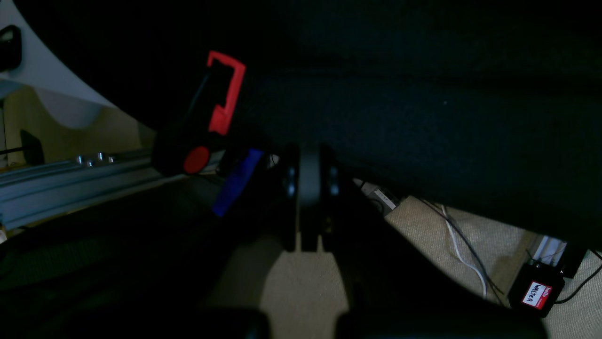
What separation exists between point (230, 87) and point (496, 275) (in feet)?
3.249

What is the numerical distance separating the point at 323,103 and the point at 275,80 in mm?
40

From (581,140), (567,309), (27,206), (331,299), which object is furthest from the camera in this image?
(331,299)

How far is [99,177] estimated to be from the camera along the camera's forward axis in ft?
1.434

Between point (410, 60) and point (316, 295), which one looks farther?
point (316, 295)

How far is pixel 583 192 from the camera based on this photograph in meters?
0.112

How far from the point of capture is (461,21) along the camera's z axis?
12.0 centimetres

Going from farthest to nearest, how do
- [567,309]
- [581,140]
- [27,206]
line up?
1. [567,309]
2. [27,206]
3. [581,140]

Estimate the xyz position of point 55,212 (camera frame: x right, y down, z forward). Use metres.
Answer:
(-0.398, 0.065, 0.400)

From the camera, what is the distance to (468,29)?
0.393 feet

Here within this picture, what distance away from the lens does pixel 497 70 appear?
118mm

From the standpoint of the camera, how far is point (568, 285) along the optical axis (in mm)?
710

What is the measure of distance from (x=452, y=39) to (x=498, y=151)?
0.059m

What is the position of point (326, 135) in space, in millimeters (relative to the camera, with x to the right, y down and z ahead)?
(14, -24, 168)

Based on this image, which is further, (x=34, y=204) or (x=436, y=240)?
(x=436, y=240)

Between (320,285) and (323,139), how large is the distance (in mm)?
1060

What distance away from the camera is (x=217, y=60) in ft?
0.596

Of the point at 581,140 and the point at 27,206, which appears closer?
the point at 581,140

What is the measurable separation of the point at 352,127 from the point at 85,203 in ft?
1.603

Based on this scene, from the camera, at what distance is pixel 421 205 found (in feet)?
2.889

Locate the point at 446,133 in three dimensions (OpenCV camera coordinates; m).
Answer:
(0.074, -0.020, 0.135)

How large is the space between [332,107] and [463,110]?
0.235 feet

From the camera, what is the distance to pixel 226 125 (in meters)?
0.202
